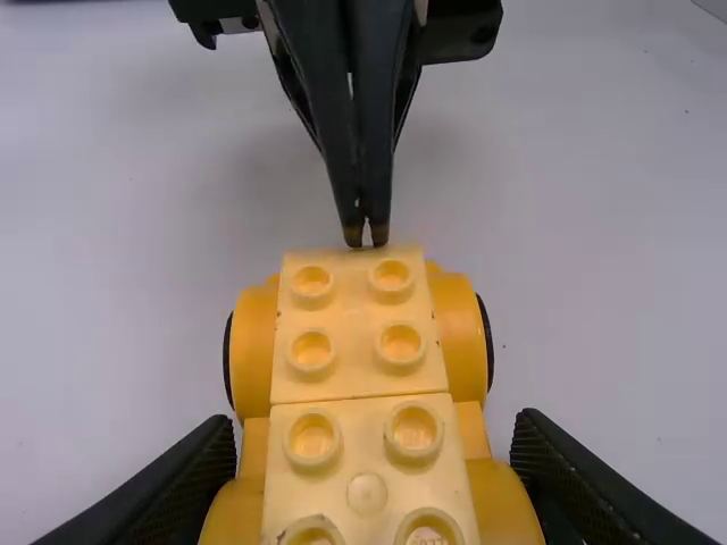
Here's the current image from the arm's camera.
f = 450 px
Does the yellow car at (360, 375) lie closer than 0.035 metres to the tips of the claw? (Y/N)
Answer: Y
